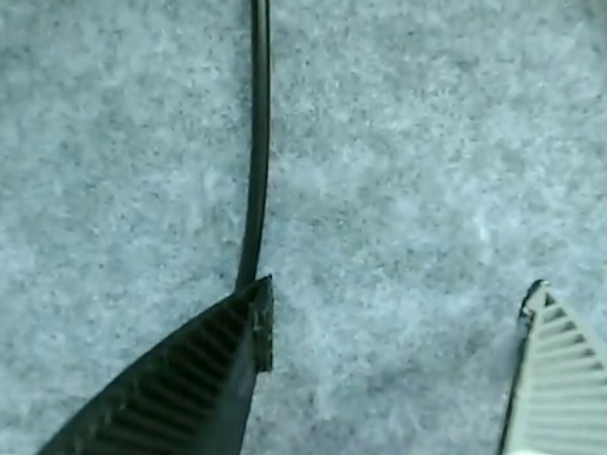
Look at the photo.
How far off is the spot at (x=234, y=386) from whoever took this picture? (Unit: inches) Digits only.
4.0
What's the depth to the spot at (x=113, y=17)? (Unit: inches) Digits only.
4.4
Report the depth value at the spot at (x=465, y=437). (Unit: inches) Digits only.
5.2
What's the distance from my viewpoint to the spot at (x=121, y=100)? (Unit: inches) Digits only.
4.5
